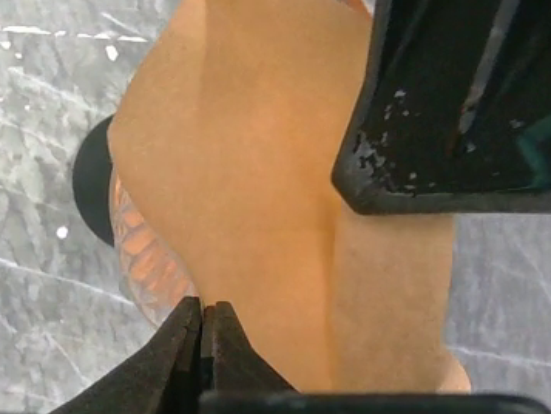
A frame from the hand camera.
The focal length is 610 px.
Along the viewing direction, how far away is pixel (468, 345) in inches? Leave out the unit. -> 20.7
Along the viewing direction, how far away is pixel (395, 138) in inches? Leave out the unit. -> 4.6
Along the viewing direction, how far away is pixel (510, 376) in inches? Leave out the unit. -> 21.8
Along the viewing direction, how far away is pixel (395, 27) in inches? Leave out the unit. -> 4.2
